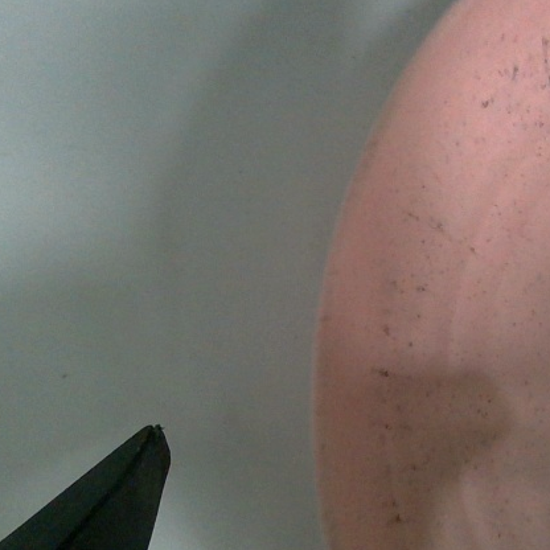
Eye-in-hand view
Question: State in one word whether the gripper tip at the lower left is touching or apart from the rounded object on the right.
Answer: Apart

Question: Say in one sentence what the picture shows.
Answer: A dark, pointed gripper tip reaches in from the lower left over a plain grey surface, with part of a pink, round-edged object on the right.

Question: Need the vertical delta between the gripper's pointing axis and the plate at pixel column 536, row 327 in end-effector coordinates. (Unit: centimetres)
Answer: 0.6 cm up.

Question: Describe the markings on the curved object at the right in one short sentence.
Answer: It is scattered with small dark specks and smudges.

